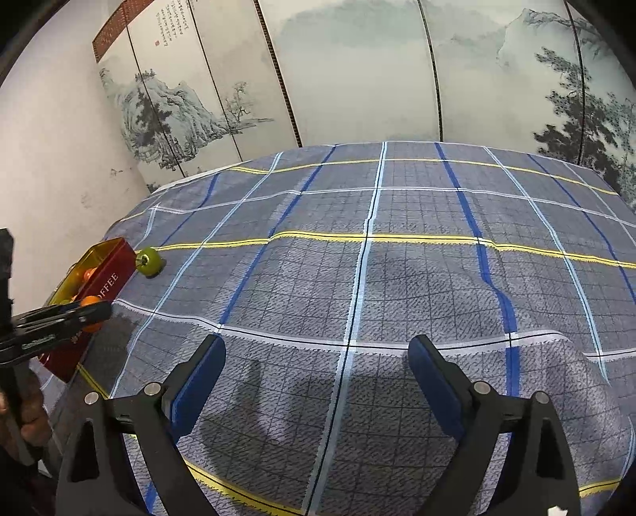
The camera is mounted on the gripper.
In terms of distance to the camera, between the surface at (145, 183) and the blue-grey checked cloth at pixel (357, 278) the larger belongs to the surface at (145, 183).
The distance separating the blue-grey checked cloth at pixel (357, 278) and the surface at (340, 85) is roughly 722 mm.
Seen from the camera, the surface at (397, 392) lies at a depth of 118 mm.
